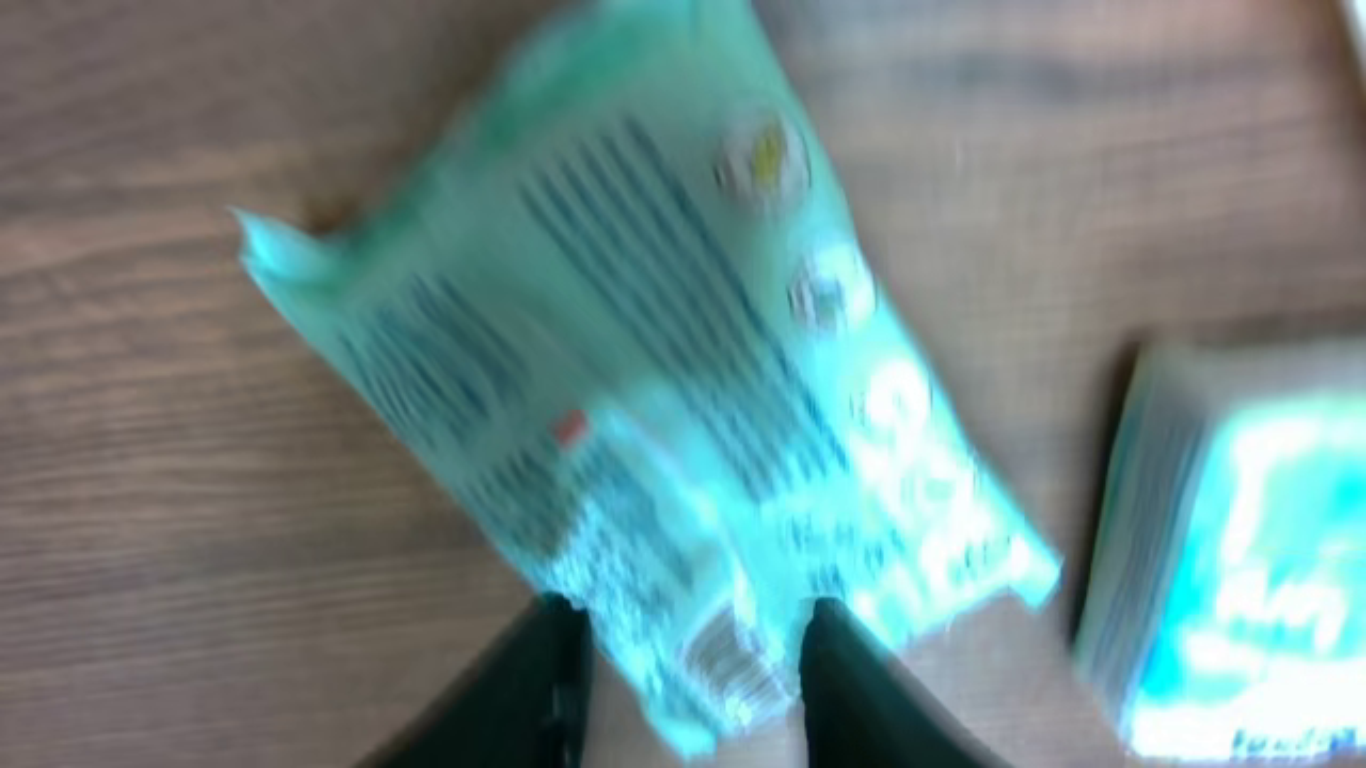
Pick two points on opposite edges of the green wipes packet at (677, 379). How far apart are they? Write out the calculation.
Real size ≈ 6.6 cm
Opposite edges: (460, 500), (869, 273)
Size in pixels = √((869 - 460)² + (500 - 273)²) = 468 px
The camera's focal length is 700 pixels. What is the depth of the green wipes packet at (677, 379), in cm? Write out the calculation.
Depth = focal length × real size / size in pixels = 700 × 6.6 / 468 = 9.9 cm
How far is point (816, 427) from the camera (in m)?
0.10
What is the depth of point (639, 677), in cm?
11.8
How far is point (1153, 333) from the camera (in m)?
0.12
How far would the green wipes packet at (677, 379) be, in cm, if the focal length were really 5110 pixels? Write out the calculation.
Depth = focal length × real size / size in pixels = 5110 × 6.6 / 468 = 72.1 cm
